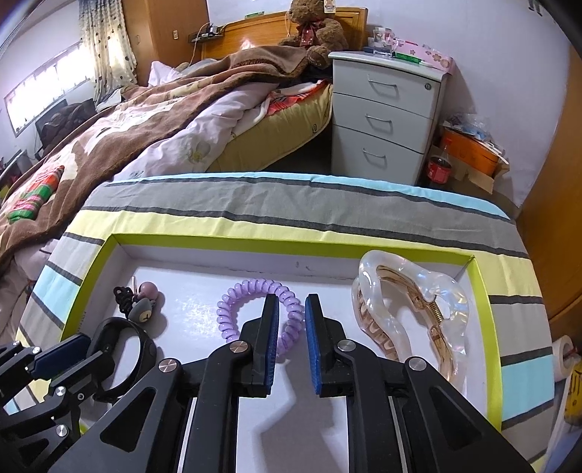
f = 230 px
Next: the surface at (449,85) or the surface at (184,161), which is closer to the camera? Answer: The surface at (184,161)
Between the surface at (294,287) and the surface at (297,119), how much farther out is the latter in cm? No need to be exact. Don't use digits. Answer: Fifty-eight centimetres
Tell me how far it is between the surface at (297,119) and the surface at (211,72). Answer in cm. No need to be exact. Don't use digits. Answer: Sixty-one centimetres
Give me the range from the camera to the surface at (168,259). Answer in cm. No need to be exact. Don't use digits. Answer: Sixteen centimetres
